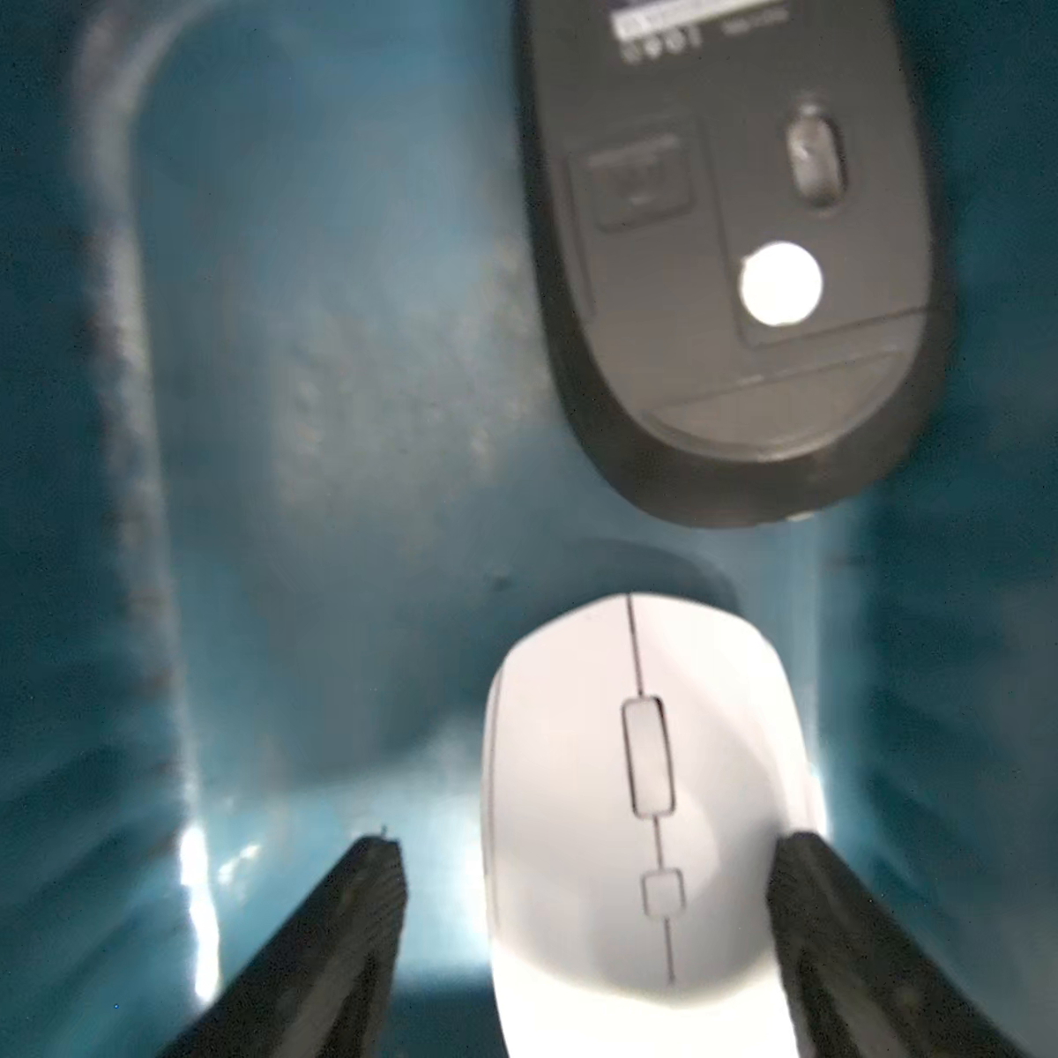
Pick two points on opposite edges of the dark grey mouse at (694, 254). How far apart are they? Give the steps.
True size ~ 5.3 cm
Opposite edges: (538, 273), (933, 227)
Size in pixels = sqrt((933 - 538)**2 + (273 - 227)**2) = 398 px
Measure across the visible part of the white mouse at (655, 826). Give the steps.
True size ~ 5.3 cm
Opposite edges: (482, 826), (823, 826)
Size in pixels = 823 - 482 = 341 px
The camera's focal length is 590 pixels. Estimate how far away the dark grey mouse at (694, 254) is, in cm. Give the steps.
Depth = focal length * true size / size in pixels = 590 * 5.3 / 398 = 7.9 cm
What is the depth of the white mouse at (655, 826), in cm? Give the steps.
Depth = focal length * true size / size in pixels = 590 * 5.3 / 341 = 9.2 cm
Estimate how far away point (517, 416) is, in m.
0.112
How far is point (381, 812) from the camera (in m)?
0.118
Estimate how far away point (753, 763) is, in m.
0.093
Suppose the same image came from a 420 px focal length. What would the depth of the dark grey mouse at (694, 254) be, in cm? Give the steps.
Depth = focal length * true size / size in pixels = 420 * 5.3 / 398 = 5.6 cm
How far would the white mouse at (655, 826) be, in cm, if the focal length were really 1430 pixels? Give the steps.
Depth = focal length * true size / size in pixels = 1430 * 5.3 / 341 = 22.2 cm
